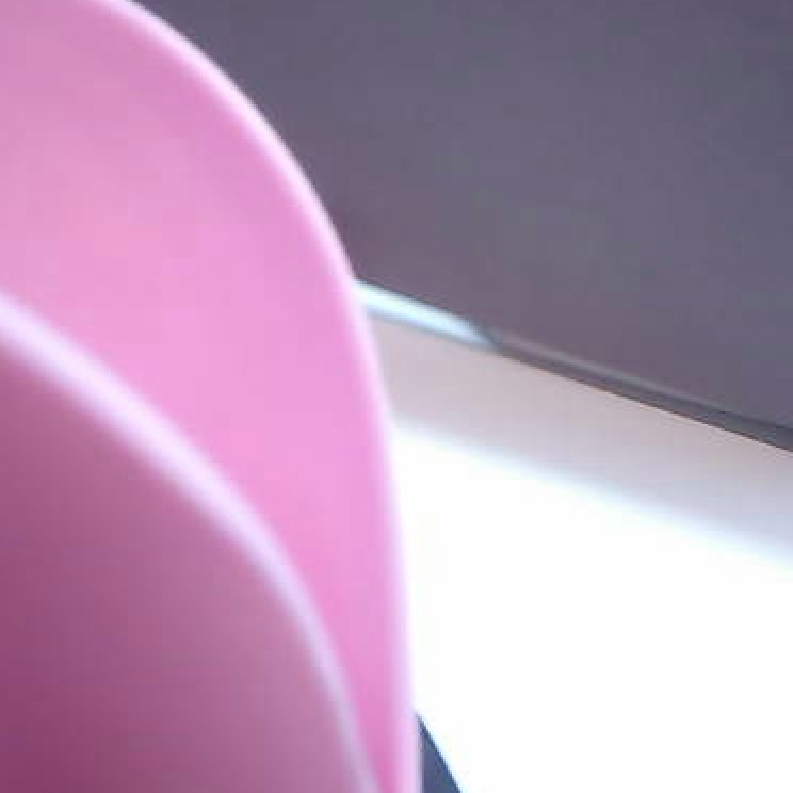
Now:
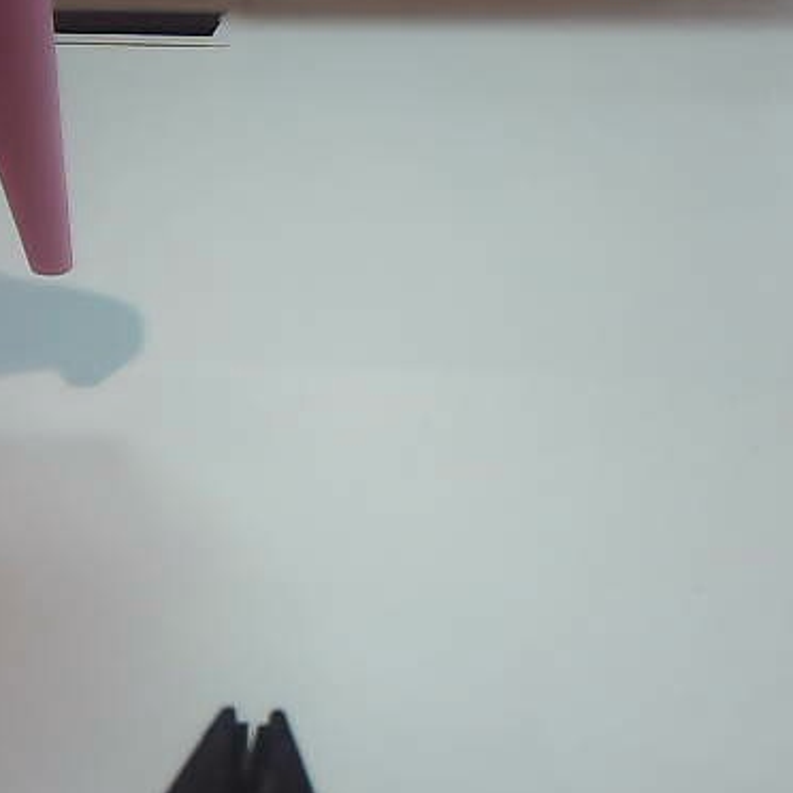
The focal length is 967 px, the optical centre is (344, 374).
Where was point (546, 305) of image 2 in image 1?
out of view
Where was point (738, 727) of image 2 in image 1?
out of view
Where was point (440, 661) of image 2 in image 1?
out of view
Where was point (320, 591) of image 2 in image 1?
out of view
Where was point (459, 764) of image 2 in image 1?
out of view
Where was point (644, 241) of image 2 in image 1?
out of view
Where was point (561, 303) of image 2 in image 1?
out of view
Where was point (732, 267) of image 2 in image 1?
out of view
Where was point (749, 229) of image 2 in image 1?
out of view
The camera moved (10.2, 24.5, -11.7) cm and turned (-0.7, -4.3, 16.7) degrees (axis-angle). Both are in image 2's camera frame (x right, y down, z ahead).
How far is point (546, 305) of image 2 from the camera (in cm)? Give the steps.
Match in image 1: out of view, so can't triangulate
Estimated depth ≈ 36.8 cm
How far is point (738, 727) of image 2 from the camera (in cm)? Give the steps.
Match in image 1: out of view, so can't triangulate
Estimated depth ≈ 22.6 cm
